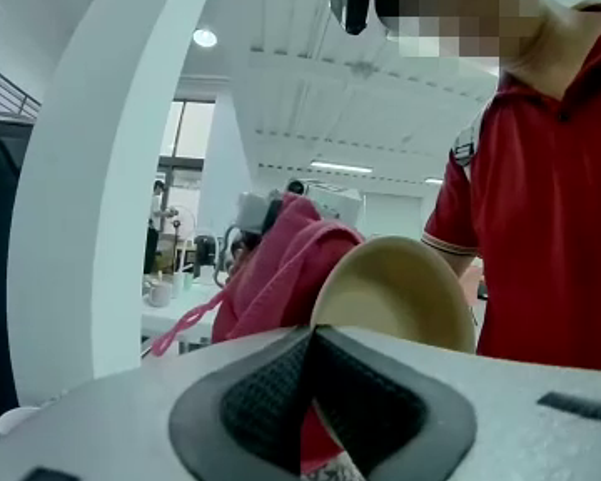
(1) What's the distance between the tan bowl at pixel 396,288 and the point at 338,167? Give it in feet. Say it as you would aloud.
Solution: Seventeen feet
(2) What's the distance between the point at 214,89 and the point at 177,129? Give it in feet. Say it as you would aloud.
Solution: Five feet
(3) What's the distance between the point at 267,19 and the point at 164,107? Give it in feet. Say it as you would aloud.
Solution: Six feet
(4) What's the distance between the point at 201,55 and the point at 439,79? Give it in feet. Say it as you would aloud.
Solution: Twelve feet
(5) Estimate how far from the lens the point at 439,79 is. Give it in feet. Say it as you would aloud.
Solution: Seven feet
